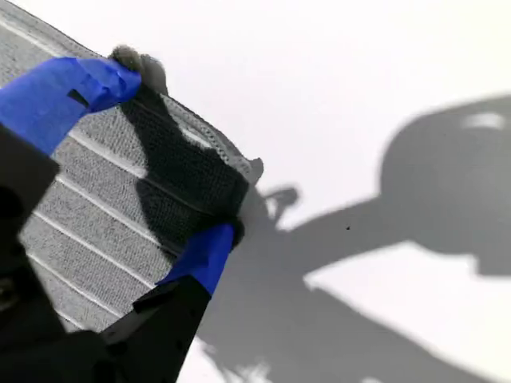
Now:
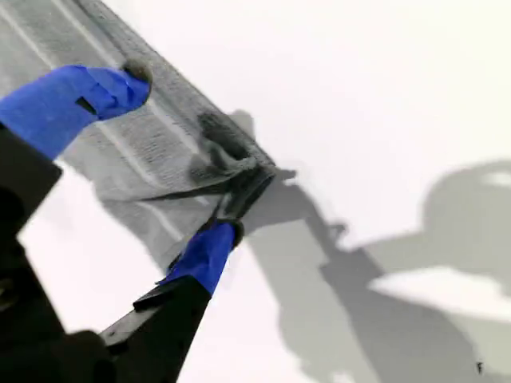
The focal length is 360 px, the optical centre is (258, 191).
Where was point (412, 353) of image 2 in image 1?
out of view
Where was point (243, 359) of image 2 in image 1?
out of view
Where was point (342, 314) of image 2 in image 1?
out of view
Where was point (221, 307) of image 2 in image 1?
out of view
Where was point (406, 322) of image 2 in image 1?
out of view
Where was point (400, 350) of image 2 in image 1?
out of view
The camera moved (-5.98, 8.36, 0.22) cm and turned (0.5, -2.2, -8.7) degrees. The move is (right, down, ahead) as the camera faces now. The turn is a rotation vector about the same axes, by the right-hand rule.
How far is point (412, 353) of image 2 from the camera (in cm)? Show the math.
In image 1: out of view, so can't triangulate
Depth: about 19.9 cm
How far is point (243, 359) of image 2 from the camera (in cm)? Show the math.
In image 1: out of view, so can't triangulate
Depth: about 24.9 cm
